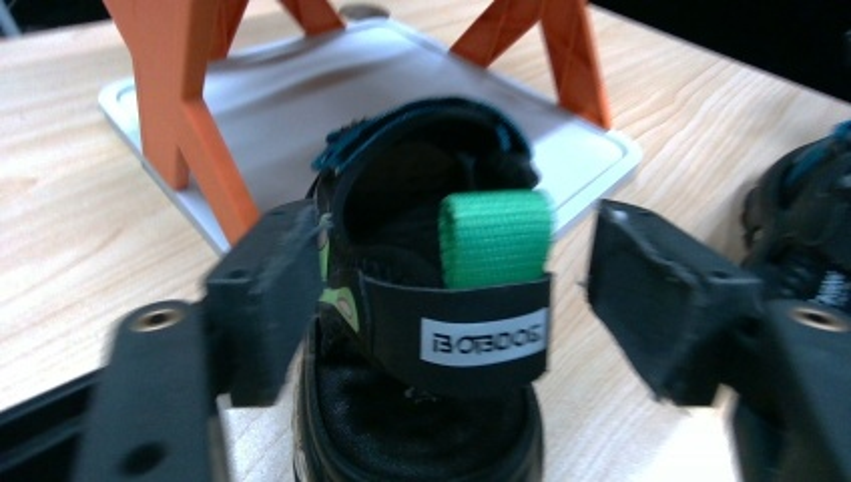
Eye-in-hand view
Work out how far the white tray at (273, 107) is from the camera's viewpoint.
Somewhere near 27.6 centimetres.
